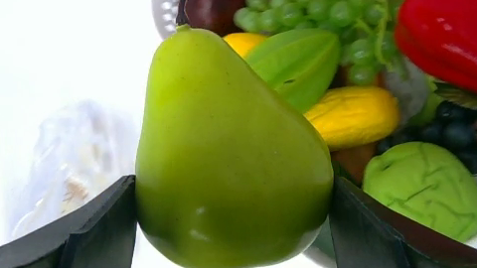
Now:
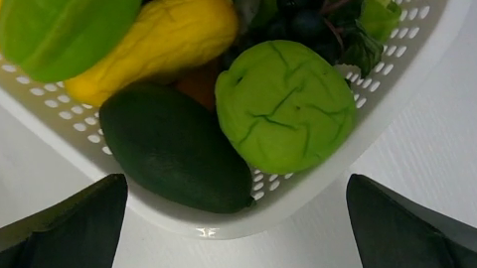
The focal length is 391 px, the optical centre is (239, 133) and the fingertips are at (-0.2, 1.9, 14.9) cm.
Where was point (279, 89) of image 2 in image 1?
[416, 183]
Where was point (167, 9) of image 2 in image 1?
[344, 99]
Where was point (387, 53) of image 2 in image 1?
out of view
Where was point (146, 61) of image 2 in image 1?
[318, 133]
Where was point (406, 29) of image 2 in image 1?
out of view
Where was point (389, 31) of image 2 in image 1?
out of view
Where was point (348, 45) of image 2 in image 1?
out of view
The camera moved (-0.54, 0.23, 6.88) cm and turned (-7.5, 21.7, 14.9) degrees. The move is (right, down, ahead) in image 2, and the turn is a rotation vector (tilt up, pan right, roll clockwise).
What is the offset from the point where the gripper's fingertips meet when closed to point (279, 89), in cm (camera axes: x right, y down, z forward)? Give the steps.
In image 1: (416, 183)
Lens distortion: small, but the point shifts too little to triangulate reliably
Depth by eye ≈ 18.0 cm
Right of the camera = (x − centre x) × depth ÷ focal length = (279 − 239) × 18.0 ÷ 391 = 1.8 cm
Down from the camera = (y − centre y) × depth ÷ focal length = (89 − 133) × 18.0 ÷ 391 = -2.0 cm
Offset = (right, down, depth) − fingertips = (1.8, -2.0, 18.0) − (-0.2, 1.9, 14.9) = (2.0, -3.9, 3.1) cm
Between the fingers? no
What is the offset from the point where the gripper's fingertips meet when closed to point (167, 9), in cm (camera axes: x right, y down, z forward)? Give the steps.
In image 1: (344, 99)
Lens distortion: small
Corrected for the turn = (344, 99) rotated by (7.5, -21.7, -14.9) degrees = (176, 41)
Shift in y = 41 − 9 = 32 px
Pixels from centre = 41 − 133 = -92 px
Depth = (focal length × move down − pixels from centre × move ahead) ÷ shift = (391 × 0.23 − (-92) × 6.88) ÷ 32 = (89.93 − (-632.96)) ÷ 32 = 722.89 ÷ 32 = 22.6 cm
Right of the camera = (x − centre x) × depth ÷ focal length = (167 − 239) × 22.6 ÷ 391 = -4.2 cm
Down from the camera = (y − centre y) × depth ÷ focal length = (9 − 133) × 22.6 ÷ 391 = -7.2 cm
Offset = (right, down, depth) − fingertips = (-4.2, -7.2, 22.6) − (-0.2, 1.9, 14.9) = (-4.0, -9.1, 7.7) cm
Between the fingers? no
